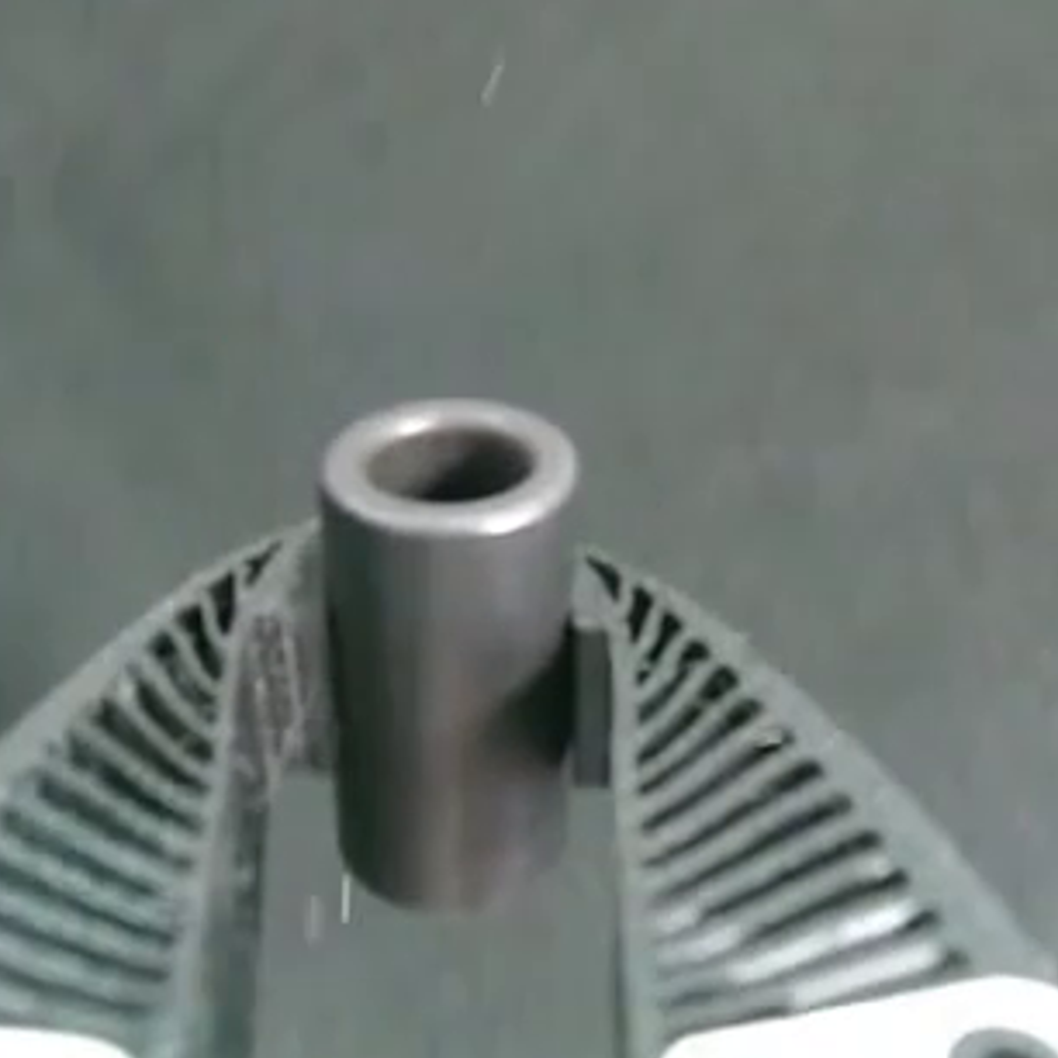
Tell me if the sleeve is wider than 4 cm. no
